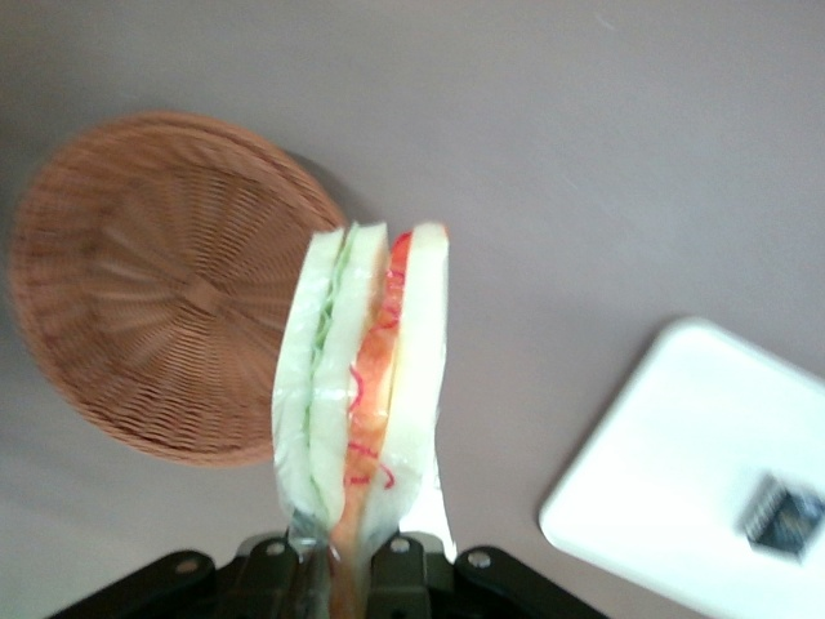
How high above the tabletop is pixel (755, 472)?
roughly 0.000 metres

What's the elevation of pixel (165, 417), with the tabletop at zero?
roughly 0.031 metres

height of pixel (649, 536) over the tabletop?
roughly 0.000 metres

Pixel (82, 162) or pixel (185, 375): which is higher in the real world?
pixel (82, 162)

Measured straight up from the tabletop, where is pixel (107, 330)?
roughly 0.019 metres

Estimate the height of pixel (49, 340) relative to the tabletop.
roughly 0.049 metres

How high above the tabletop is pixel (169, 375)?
roughly 0.016 metres

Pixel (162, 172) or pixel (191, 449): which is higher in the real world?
pixel (191, 449)

